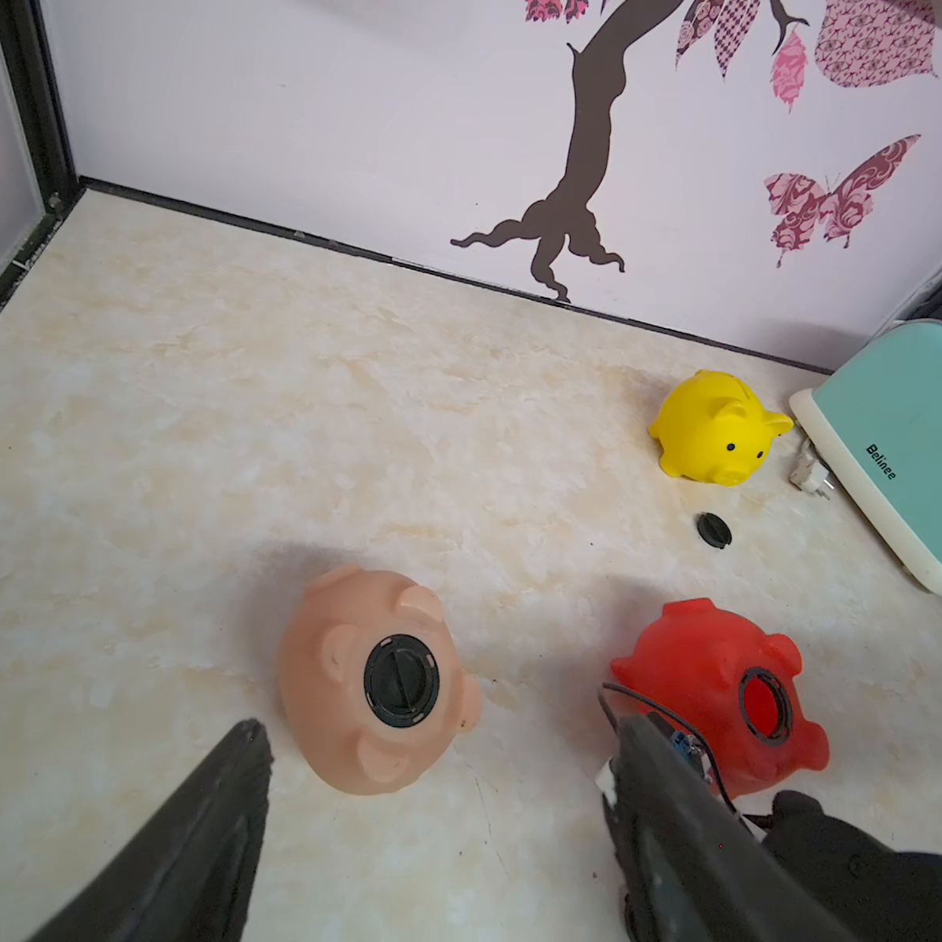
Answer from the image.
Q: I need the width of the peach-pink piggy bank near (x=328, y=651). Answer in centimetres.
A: 9.8 centimetres.
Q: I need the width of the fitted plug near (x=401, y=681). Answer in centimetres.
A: 4.3 centimetres.
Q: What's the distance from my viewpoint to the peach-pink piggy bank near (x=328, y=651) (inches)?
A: 10.4 inches.
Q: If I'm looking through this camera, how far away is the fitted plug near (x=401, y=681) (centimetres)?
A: 28.5 centimetres.
